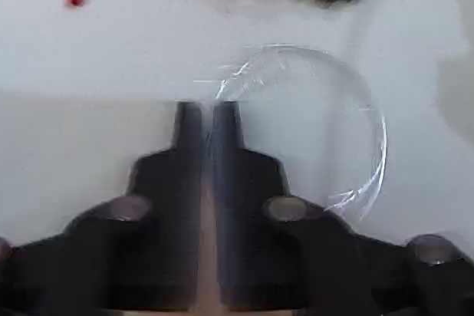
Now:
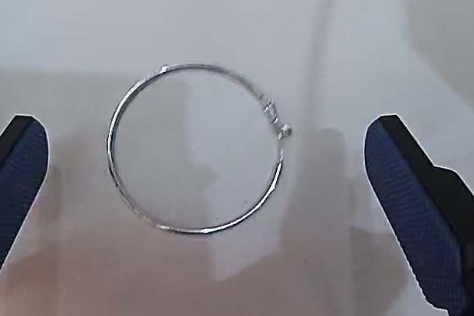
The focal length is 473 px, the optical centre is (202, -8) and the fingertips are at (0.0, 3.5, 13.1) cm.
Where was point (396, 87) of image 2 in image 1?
[431, 172]
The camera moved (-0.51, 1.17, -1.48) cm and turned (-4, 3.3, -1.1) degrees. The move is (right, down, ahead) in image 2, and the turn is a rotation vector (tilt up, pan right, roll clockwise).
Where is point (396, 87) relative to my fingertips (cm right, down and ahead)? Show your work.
Match in image 1: (431, 172)
Lens distortion: too large to triangulate
Estimated depth ~ 14.4 cm
Right of the camera ~ 6.4 cm
Down from the camera ~ 3.1 cm
Offset = (right, down, depth) - fingertips = (6.4, 3.1, 14.4) - (0.0, 3.5, 13.1) = (6.4, -0.4, 1.3) cm
Is that point where the fingertips would close? no
